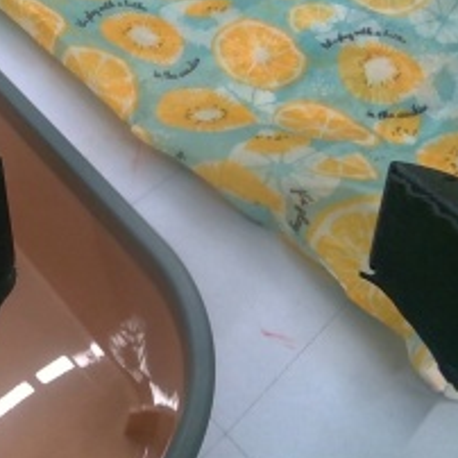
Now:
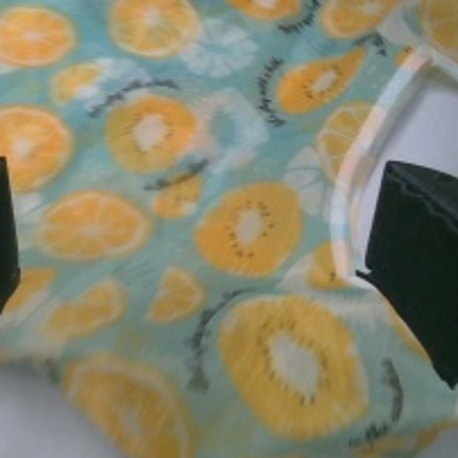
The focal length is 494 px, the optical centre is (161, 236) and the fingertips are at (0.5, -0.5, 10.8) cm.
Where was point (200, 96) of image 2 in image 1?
[427, 54]
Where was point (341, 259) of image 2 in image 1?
out of view
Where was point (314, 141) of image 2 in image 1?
out of view
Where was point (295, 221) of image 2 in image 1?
out of view
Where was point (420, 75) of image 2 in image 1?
out of view
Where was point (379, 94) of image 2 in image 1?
out of view
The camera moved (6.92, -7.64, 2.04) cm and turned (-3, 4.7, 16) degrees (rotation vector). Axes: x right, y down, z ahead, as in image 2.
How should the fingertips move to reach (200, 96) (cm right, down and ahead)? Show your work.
Match in image 1: (427, 54)
Lens distortion: small
With the camera's turn undone = (427, 54) rotated by (3, -4.7, -16) degrees = (321, -29)
Shift in y = -29 - 96 = -125 px
Pixels from centre = -29 - 236 = -265 px
Depth = (focal length * move down - pixels from centre * move ahead) / shift = (494 * (-7.64) - (-265) * 2.04) / (-125) = (-3774.16 - (-540.6)) / (-125) = -3233.56 / (-125) = 25.9 cm
Right of the camera = (x - centre x) * depth / focal length = (200 - 161) * 25.9 / 494 = 2.0 cm
Down from the camera = (y - centre y) * depth / focal length = (96 - 236) * 25.9 / 494 = -7.3 cm
From the fingertips = (right, down, depth) - fingertips = (2.0, -7.3, 25.9) - (0.5, -0.5, 10.8) = (1.5, -6.8, 15.1) cm
Would the fingertips close on that exact spot? no
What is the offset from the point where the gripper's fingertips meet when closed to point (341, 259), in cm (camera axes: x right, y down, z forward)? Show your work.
Match in image 1: out of view, so can't triangulate
Depth by eye ≈ 19.1 cm
Right of the camera = (x - centre x) * depth / focal length = (341 - 161) * 19.1 / 494 = 7.0 cm
Down from the camera = (y - centre y) * depth / focal length = (259 - 236) * 19.1 / 494 = 0.9 cm
From the fingertips = (right, down, depth) - fingertips = (7.0, 0.9, 19.1) - (0.5, -0.5, 10.8) = (6.5, 1.4, 8.3) cm
Would the fingertips close on that exact spot? no
